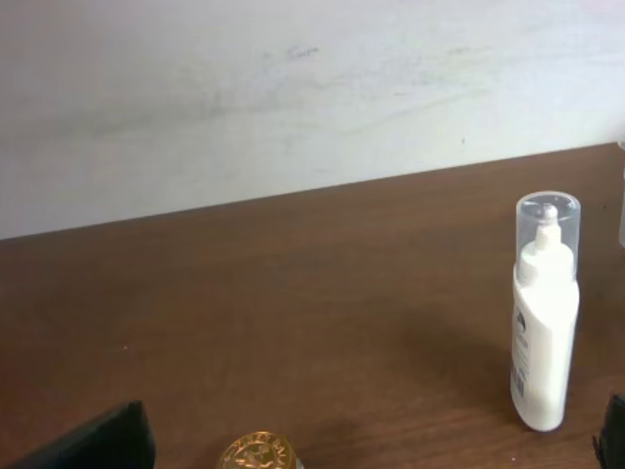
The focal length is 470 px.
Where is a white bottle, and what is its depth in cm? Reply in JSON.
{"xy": [545, 290], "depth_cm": 22.5}
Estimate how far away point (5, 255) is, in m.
0.589
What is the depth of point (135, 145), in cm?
58.2
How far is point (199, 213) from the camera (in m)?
0.614
